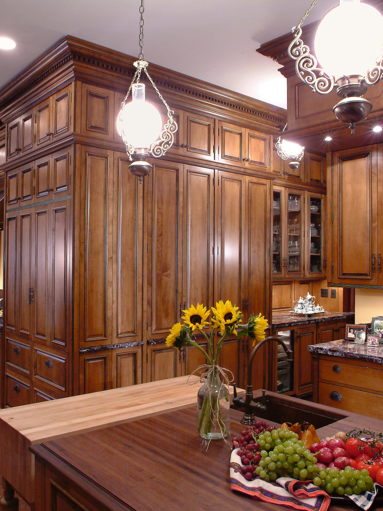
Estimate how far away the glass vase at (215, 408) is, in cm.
160.4
